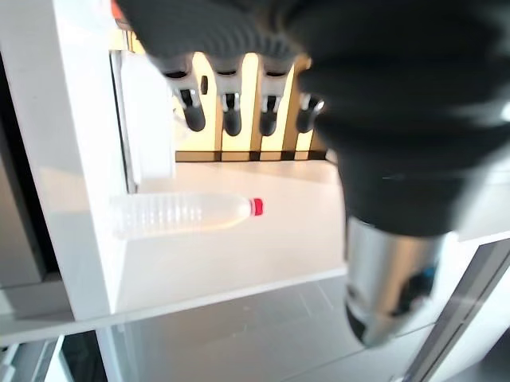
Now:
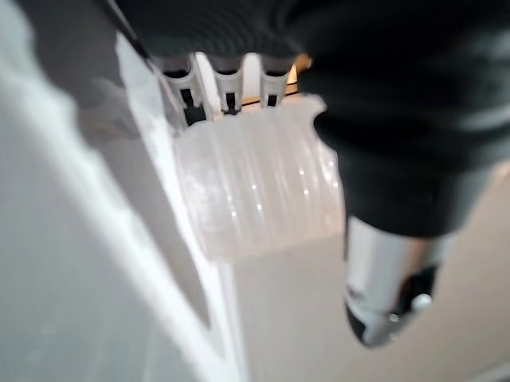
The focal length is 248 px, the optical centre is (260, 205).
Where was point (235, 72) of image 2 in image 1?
on the gripper
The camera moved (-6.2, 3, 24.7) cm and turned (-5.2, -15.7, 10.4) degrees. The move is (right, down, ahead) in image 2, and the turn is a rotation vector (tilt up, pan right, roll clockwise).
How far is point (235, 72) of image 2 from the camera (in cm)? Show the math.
In image 1: it moves with the camera, so can't triangulate
Estimated depth ≈ 13.8 cm
